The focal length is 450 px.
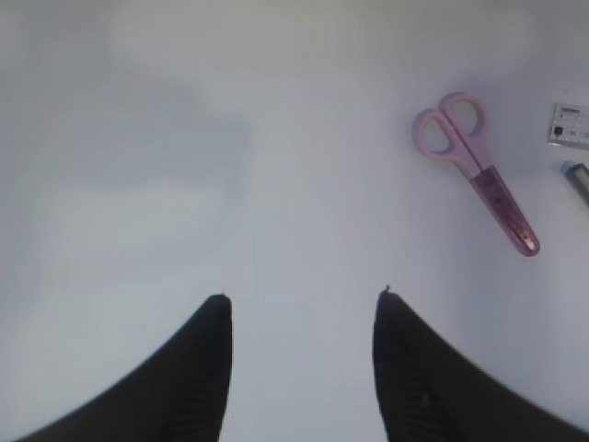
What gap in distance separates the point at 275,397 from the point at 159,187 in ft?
0.530

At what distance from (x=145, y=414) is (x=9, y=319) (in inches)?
11.29

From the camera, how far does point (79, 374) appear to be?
0.301 metres

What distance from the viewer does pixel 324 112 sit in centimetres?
30.9

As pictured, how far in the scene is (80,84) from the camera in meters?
0.300

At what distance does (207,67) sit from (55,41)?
99mm

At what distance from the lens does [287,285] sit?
0.309m

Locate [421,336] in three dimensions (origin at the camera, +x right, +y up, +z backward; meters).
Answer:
(0.026, -0.027, -0.094)

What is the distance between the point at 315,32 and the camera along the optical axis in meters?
0.308

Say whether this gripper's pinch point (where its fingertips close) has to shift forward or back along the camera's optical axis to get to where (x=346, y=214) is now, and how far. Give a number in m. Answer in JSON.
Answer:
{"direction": "forward", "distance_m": 0.190}

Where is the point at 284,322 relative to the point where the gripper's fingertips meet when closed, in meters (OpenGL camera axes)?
(-0.009, -0.048, -0.188)

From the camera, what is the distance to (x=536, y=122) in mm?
317

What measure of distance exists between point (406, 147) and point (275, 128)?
3.58 inches

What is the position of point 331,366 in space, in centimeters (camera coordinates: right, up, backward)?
(2.5, -11.0, -31.0)

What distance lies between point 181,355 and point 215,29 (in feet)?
0.870

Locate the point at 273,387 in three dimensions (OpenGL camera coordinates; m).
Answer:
(-0.014, -0.123, -0.308)

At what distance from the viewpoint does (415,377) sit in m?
0.086

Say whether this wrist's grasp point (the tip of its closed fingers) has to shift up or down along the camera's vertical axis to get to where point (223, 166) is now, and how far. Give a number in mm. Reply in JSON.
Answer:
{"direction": "up", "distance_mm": 59}

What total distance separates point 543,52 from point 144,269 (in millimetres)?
311

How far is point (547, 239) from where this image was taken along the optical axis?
0.318 metres

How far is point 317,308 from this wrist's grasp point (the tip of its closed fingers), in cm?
19.3

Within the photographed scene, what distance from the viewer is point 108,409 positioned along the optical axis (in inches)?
2.73
